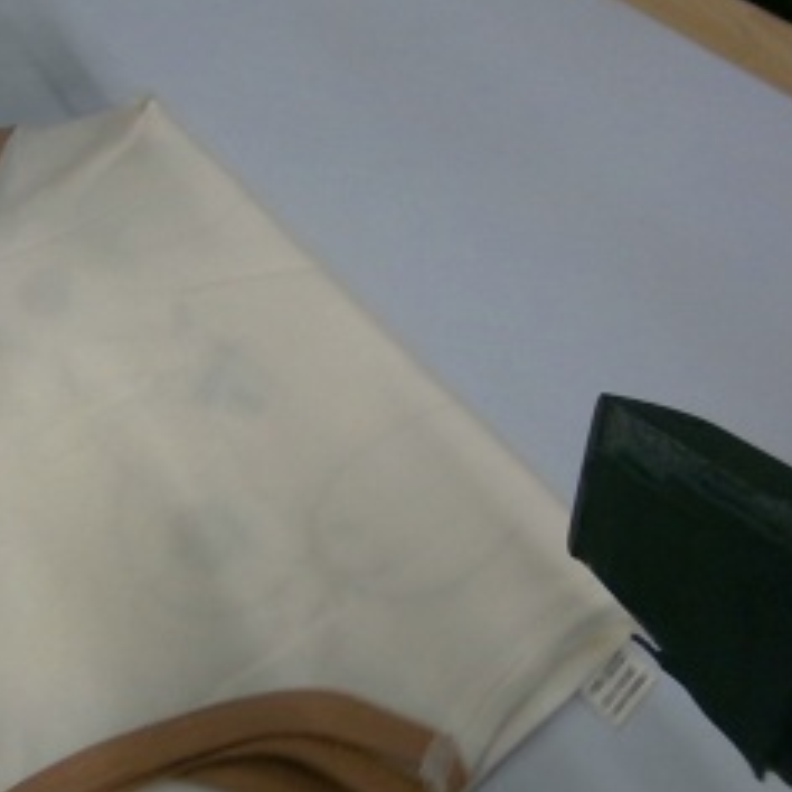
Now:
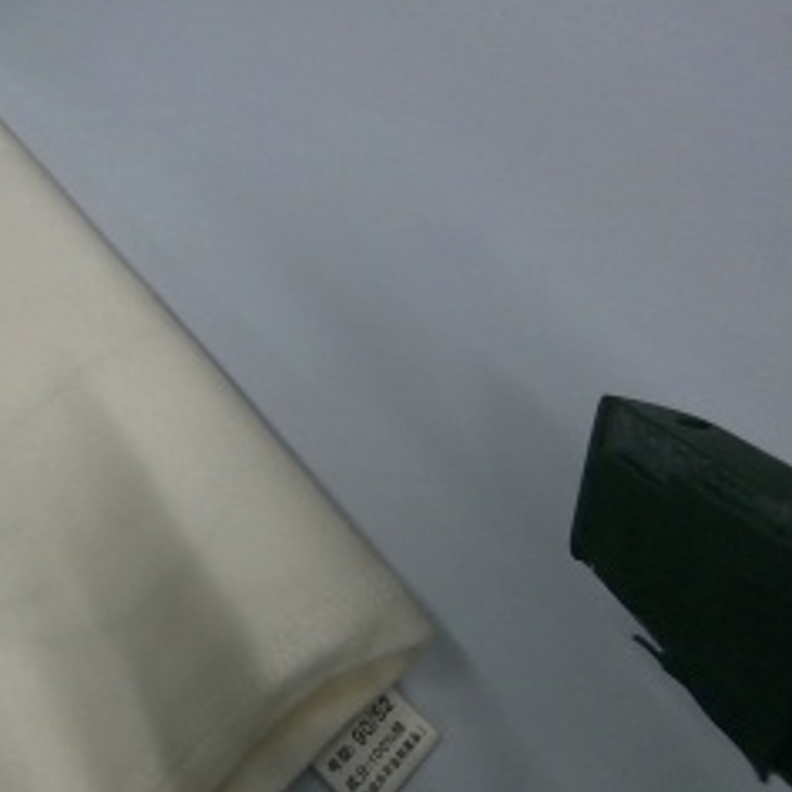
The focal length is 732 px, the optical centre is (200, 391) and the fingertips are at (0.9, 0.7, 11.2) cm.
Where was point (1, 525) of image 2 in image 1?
[354, 521]
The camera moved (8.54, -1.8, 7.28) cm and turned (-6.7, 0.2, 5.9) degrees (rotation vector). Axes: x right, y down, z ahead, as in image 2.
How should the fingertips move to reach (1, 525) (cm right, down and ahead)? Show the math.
Same point in image 1: (354, 521)
Lens distortion: small
With the camera's turn undone = (354, 521) rotated by (6.7, -0.2, -5.9) degrees = (357, 418)
Disparity in x = 357 - 1 = 356 px
Pixels from centre = 357 - 200 = 157 px
Depth = (focal length × move right - pixels from centre × move ahead) / disparity = (732 × 8.54 - 157 × 7.28) / 356 = (6251.28 - 1142.96) / 356 = 5108.32 / 356 = 14.3 cm
Right of the camera = (x - centre x) × depth / focal length = (1 - 200) × 14.3 / 732 = -3.9 cm
Down from the camera = (y - centre y) × depth / focal length = (525 - 391) × 14.3 / 732 = 2.6 cm
From the fingertips = (right, down, depth) - fingertips = (-3.9, 2.6, 14.3) - (0.9, 0.7, 11.2) = (-4.8, 1.9, 3.1) cm
Between the fingers? no
